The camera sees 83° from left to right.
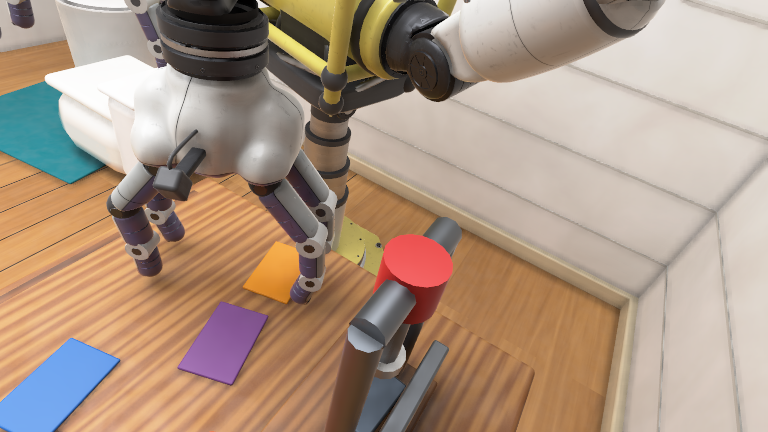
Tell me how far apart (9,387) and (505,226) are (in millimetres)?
1686

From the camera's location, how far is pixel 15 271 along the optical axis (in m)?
1.36

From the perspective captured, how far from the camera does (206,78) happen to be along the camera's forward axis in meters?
0.34

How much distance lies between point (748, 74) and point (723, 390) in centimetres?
86.5

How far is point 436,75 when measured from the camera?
0.73 meters

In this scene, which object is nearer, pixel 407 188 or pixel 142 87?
pixel 142 87

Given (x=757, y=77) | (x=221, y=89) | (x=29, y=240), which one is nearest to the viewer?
(x=221, y=89)

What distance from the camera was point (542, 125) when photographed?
5.092 feet

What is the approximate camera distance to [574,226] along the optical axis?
66.24 inches

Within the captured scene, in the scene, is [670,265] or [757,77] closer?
[757,77]

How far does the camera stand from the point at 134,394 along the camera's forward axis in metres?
0.41

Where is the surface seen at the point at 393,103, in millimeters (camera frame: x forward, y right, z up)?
(1820, 40, 475)

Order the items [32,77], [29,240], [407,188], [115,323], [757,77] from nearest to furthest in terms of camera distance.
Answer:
[115,323] → [757,77] → [29,240] → [407,188] → [32,77]

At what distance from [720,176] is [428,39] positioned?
1.18 metres

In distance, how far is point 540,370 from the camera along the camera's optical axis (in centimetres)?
145.2

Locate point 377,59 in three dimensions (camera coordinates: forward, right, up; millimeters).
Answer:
(816, -12, 296)

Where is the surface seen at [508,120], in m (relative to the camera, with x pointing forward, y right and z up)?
(1.606, 0.464, 0.356)

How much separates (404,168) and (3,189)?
1.55 meters

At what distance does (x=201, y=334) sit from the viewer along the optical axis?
1.540 ft

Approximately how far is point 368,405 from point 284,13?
35.17 inches

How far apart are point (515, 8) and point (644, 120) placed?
42.00 inches

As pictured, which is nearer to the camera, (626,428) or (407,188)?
(626,428)

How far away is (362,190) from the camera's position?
2008 millimetres
